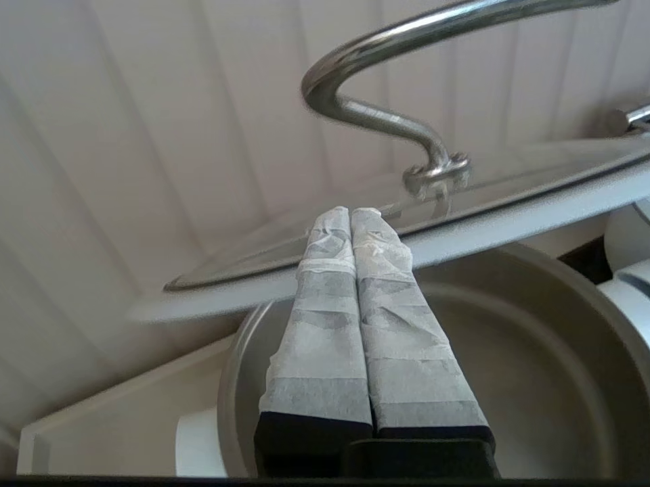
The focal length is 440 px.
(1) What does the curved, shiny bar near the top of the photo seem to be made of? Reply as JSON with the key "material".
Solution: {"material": "metal"}
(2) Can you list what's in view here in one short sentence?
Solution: I can see a pot, a clear lid with a curved handle, two tape-wrapped gripper fingers, a pale tray-like surface and a white panelled wall.
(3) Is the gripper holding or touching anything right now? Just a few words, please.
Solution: Nothing clearly held; fingers closed together.
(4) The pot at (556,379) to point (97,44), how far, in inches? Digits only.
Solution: 18.4
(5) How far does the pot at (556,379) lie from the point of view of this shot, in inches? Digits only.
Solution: 15.9
